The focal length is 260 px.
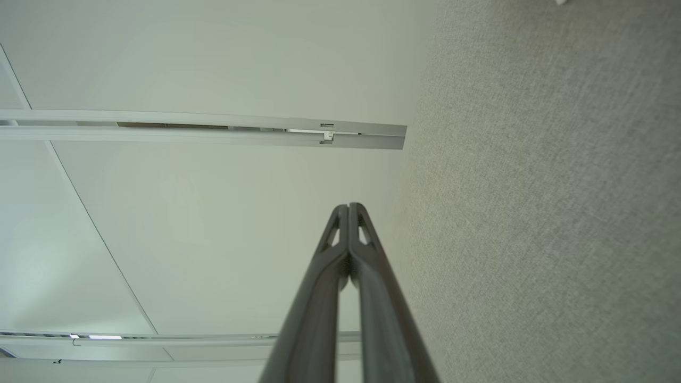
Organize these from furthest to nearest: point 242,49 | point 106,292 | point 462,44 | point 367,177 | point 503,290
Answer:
point 106,292 > point 367,177 > point 242,49 > point 462,44 > point 503,290

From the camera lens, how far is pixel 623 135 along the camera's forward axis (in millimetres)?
113

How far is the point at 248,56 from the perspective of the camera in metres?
0.62

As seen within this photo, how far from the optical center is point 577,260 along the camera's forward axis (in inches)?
5.22

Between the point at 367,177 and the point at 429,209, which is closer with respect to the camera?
the point at 429,209

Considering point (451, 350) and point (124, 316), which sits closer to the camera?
point (451, 350)

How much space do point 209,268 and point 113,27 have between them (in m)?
0.79

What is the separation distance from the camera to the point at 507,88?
7.23 inches

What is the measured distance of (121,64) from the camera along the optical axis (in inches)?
24.21

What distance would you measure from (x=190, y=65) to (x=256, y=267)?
2.330ft

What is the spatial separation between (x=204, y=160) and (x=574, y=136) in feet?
2.68

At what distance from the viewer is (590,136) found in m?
0.13

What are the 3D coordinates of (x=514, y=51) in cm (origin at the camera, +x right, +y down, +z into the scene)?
(12.0, -9.5, 17.7)

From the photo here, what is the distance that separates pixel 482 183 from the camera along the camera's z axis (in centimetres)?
20.8

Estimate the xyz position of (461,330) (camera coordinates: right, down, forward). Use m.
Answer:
(0.108, 0.126, 0.230)

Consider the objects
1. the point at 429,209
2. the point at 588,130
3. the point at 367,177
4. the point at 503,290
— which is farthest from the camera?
the point at 367,177

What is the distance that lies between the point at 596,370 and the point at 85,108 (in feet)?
3.33

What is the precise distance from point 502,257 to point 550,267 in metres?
0.04

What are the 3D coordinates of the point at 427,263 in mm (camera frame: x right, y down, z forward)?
(100, 85, 299)

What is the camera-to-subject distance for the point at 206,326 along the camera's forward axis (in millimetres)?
1191

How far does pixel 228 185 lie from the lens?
0.81m

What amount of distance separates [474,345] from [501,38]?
0.789 ft

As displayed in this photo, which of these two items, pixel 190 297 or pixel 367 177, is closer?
pixel 367 177
